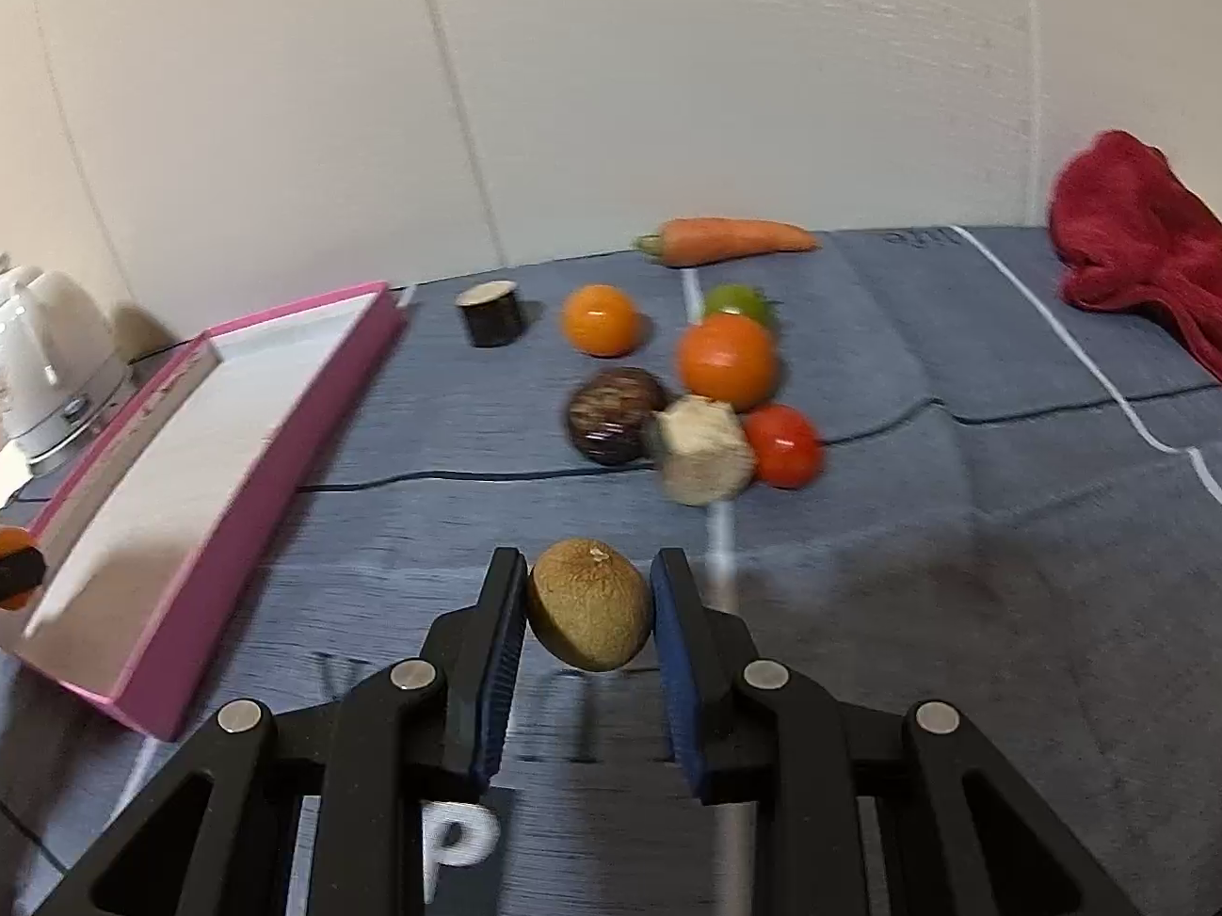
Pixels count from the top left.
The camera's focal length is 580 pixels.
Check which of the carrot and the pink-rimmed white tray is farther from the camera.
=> The carrot
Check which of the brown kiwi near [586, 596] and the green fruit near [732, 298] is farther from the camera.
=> The green fruit
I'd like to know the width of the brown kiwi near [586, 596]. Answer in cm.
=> 2.7 cm
